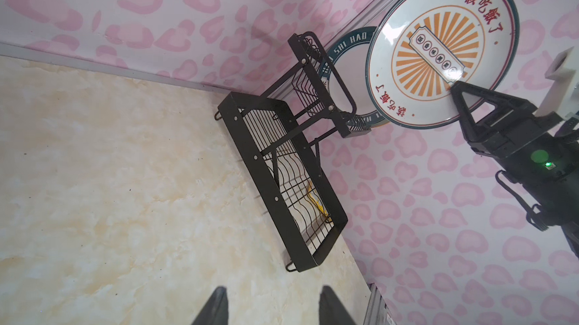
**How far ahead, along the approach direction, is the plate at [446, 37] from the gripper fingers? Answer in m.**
0.281

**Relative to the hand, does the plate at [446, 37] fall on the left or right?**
right

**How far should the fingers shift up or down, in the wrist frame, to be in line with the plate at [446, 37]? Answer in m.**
up by 0.104

